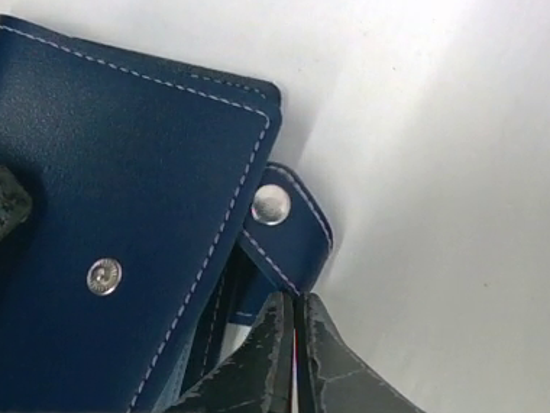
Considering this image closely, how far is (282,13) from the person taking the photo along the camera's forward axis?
0.17m

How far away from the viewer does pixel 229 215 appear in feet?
0.47

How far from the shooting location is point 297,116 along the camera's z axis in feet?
0.55

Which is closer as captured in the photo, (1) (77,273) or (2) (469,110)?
(1) (77,273)

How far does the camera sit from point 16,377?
144 mm

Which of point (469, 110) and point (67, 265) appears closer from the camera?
point (67, 265)

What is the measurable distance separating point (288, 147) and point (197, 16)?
42 millimetres

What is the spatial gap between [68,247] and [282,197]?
5.2 centimetres

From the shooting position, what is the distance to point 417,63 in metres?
0.17

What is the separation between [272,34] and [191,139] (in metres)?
0.04

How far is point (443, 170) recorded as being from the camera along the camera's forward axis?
0.17 meters

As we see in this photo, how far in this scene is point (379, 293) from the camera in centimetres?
16.6

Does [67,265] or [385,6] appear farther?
[385,6]

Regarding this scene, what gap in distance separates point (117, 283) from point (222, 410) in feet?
0.23

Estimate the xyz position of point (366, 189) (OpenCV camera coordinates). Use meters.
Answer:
(0.025, -0.005, 0.168)

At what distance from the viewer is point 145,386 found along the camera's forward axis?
0.14 metres

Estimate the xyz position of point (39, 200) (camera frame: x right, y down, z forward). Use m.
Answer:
(-0.055, -0.001, 0.150)

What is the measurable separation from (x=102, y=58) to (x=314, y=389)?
0.10 meters

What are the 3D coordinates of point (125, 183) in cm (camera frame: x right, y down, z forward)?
(-3.5, -0.5, 14.7)

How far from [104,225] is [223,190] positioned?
0.095ft

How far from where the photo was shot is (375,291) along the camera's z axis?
0.543ft
